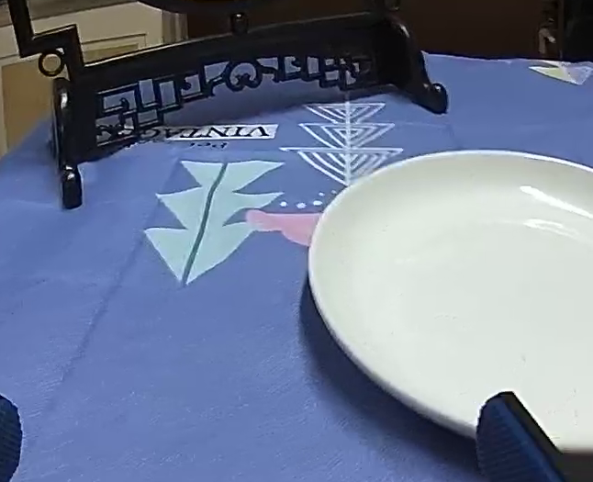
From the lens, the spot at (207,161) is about 0.477 metres away.
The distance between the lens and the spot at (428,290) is 0.309 metres.
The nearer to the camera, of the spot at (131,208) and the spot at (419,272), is the spot at (419,272).
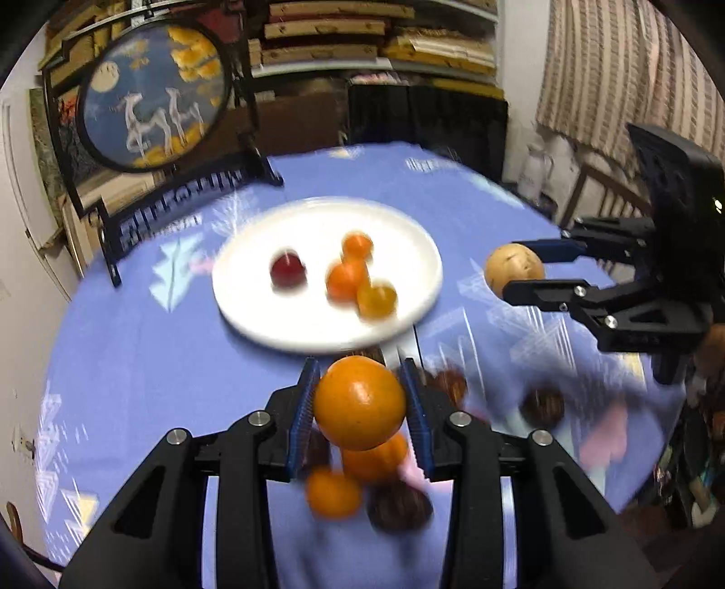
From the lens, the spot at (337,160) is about 0.634 metres away.
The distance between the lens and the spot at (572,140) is 0.957 metres.
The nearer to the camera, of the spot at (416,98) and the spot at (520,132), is the spot at (416,98).
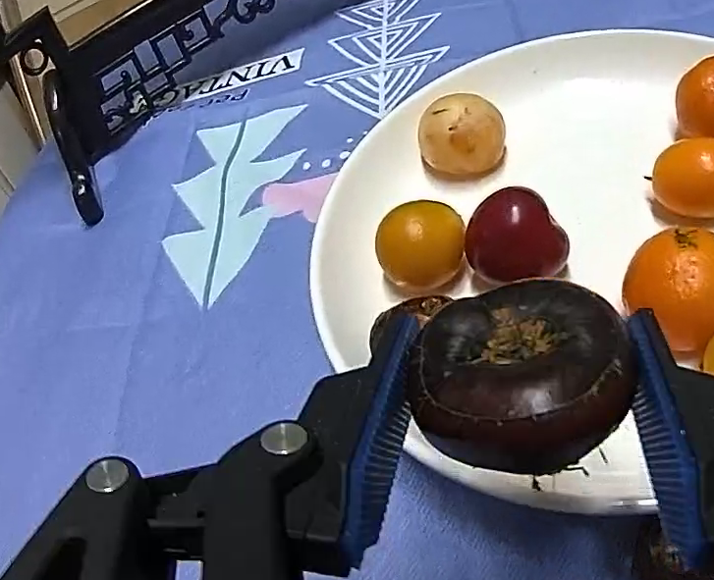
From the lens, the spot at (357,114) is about 0.372 metres away.
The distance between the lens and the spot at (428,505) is 0.207 metres.
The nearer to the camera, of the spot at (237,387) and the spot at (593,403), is the spot at (593,403).
